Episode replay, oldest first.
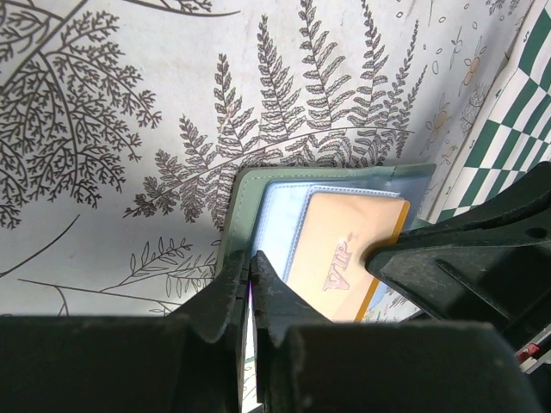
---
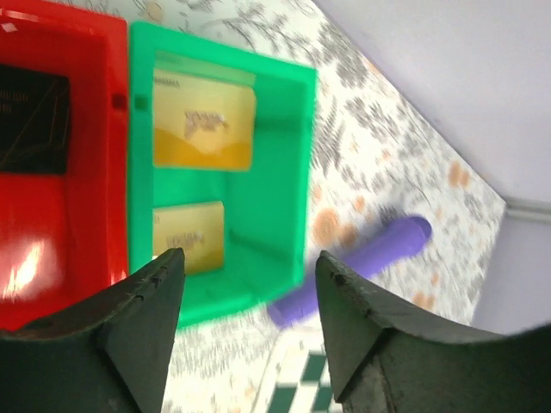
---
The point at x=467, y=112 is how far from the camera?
0.452 m
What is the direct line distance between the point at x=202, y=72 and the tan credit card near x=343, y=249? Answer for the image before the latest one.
0.109 m
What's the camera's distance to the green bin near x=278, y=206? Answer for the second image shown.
0.252 m
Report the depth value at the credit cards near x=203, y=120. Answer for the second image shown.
0.233 m
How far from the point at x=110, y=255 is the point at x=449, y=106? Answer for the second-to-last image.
0.206 m
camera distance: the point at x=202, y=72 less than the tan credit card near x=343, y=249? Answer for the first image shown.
yep
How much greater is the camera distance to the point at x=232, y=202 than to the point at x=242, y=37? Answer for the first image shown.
0.027 m
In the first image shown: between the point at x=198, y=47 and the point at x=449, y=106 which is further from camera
the point at x=449, y=106
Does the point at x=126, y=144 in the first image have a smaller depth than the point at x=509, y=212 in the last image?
yep
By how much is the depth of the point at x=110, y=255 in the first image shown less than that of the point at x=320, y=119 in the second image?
0.246 m
